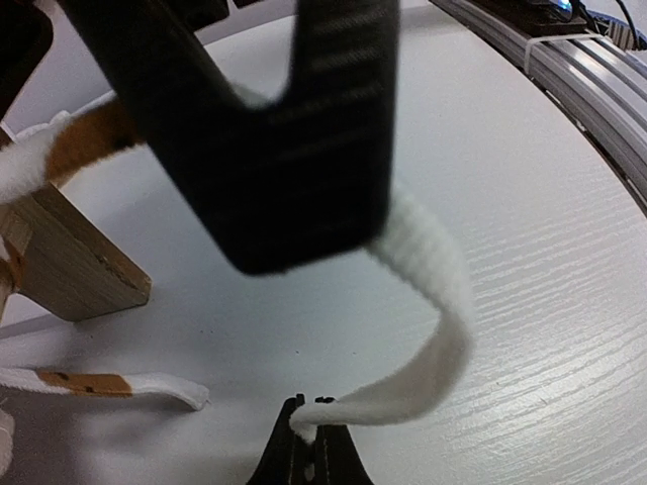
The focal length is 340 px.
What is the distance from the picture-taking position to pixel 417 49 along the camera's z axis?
0.838ft

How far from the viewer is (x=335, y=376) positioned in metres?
0.122

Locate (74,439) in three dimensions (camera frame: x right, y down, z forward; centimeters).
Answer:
(-12.5, 10.5, 12.8)

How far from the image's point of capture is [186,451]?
11.6 cm

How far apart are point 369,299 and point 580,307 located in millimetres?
89

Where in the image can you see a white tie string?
[453,321]

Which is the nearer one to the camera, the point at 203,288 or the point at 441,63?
the point at 203,288

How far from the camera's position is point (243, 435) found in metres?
0.116

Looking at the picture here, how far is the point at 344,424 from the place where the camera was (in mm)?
76

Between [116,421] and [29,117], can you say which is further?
[29,117]

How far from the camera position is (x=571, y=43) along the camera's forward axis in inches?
7.77

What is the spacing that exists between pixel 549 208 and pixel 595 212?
26 millimetres

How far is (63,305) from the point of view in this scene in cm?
15.7

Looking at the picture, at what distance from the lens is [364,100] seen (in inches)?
1.07

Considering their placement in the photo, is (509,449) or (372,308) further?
(372,308)

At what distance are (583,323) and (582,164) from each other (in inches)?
3.71

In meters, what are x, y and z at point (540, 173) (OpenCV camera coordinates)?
(0.117, -0.033, 0.150)
